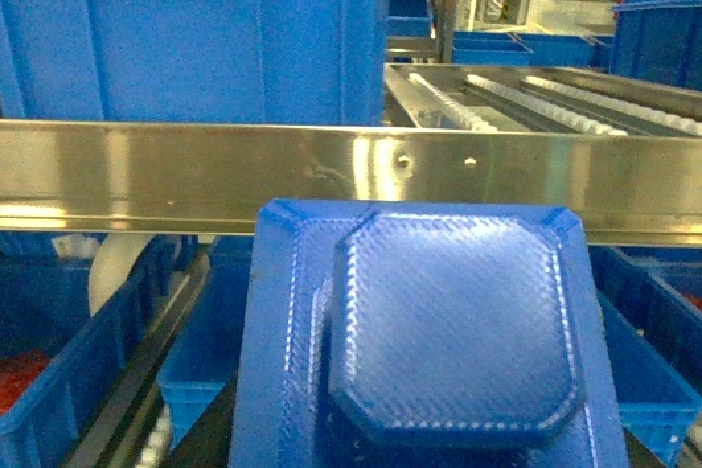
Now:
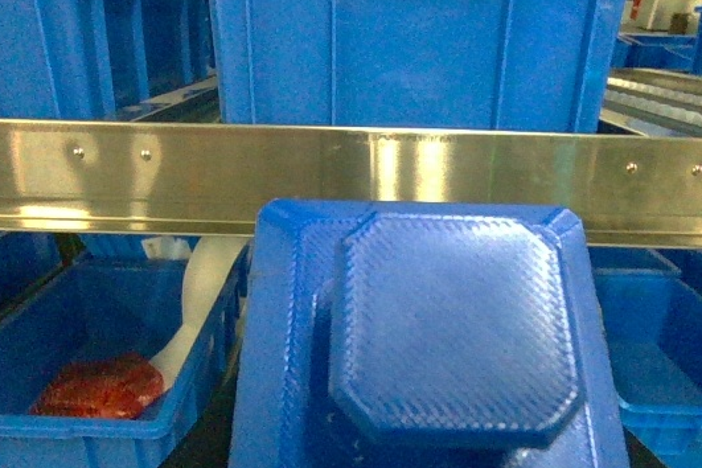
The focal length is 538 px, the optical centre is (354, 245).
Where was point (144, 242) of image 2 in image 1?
[55, 240]
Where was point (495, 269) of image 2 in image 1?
moved
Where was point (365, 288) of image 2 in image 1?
moved
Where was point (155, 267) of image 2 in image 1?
[64, 265]
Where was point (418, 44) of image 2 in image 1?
[175, 39]
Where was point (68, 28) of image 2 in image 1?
out of view
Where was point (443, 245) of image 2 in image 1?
moved
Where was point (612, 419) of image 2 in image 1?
on the gripper
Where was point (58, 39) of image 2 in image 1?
out of view
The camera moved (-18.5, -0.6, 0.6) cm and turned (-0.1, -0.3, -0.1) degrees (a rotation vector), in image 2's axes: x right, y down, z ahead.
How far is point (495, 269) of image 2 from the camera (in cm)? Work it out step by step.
Match in image 1: it moved, so can't triangulate
Depth ≈ 6.5 cm
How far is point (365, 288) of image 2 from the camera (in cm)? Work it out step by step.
Match in image 1: it moved, so can't triangulate
Depth ≈ 6.0 cm
